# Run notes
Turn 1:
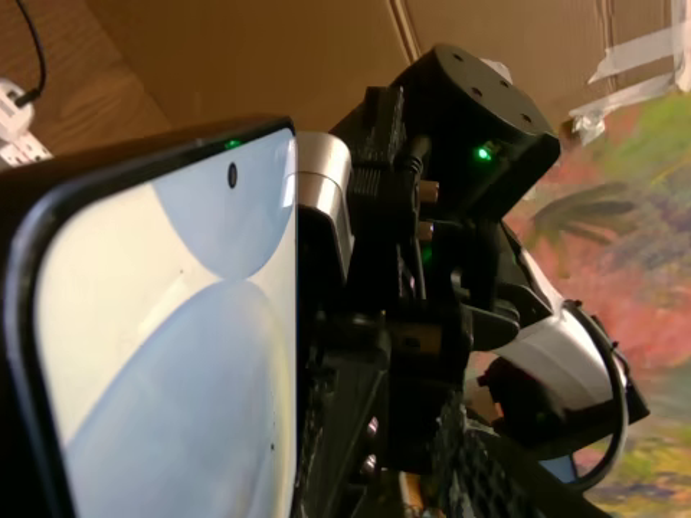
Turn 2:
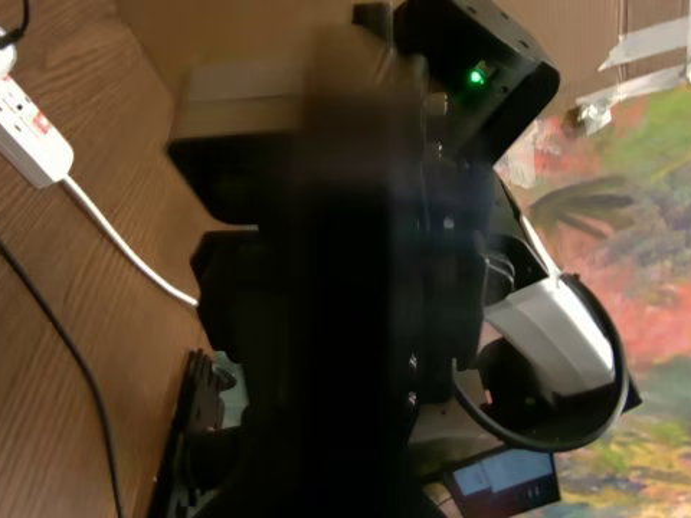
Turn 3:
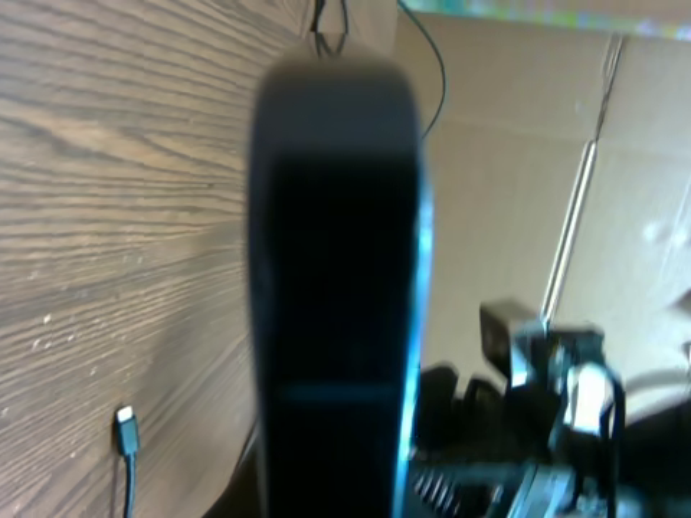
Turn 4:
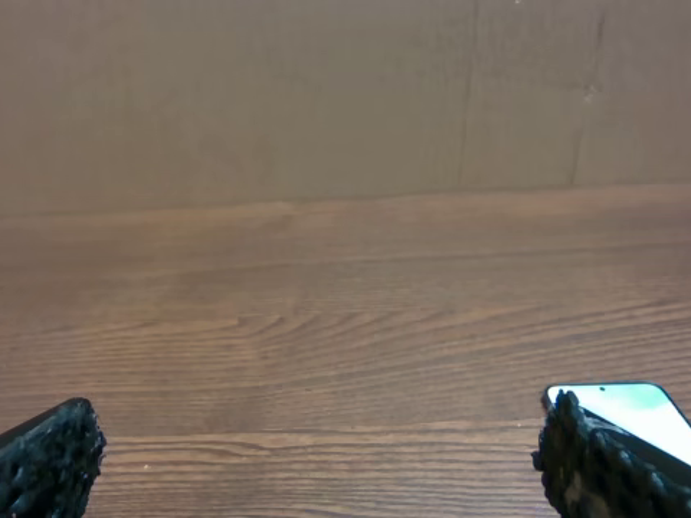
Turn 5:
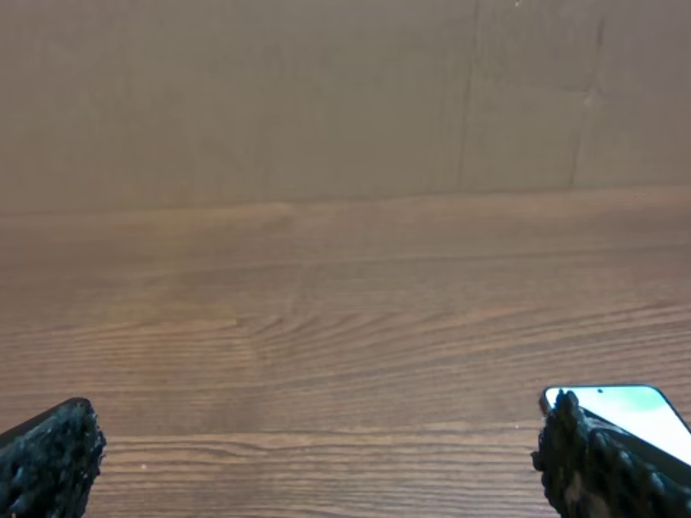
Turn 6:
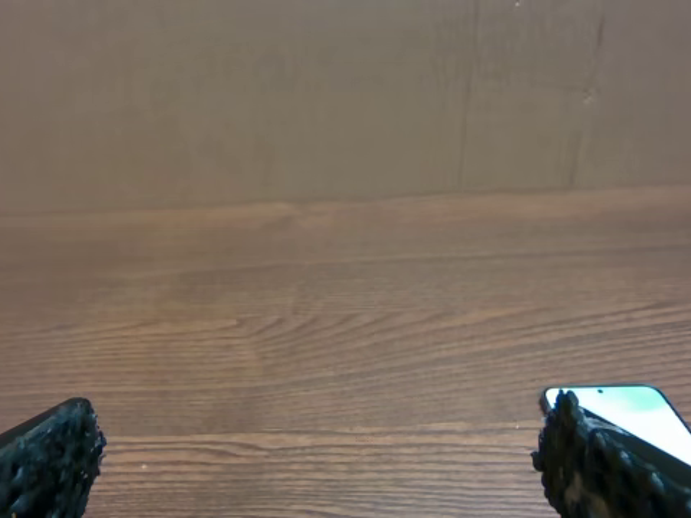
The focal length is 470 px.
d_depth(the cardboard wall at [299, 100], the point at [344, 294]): 14 centimetres
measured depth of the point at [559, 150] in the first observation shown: 20 centimetres
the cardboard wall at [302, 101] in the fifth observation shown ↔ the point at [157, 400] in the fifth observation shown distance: 39 centimetres
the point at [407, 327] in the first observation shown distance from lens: 16 centimetres
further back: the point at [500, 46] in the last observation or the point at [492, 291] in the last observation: the point at [500, 46] in the last observation
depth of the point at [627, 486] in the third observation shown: 29 centimetres
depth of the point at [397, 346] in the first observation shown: 17 centimetres
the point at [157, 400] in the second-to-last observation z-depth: 33 centimetres
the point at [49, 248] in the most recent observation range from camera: 55 centimetres
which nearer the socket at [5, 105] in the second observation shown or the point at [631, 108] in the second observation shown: the socket at [5, 105] in the second observation shown
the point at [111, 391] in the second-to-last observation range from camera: 34 centimetres
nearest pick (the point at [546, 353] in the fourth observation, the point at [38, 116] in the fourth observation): the point at [546, 353] in the fourth observation
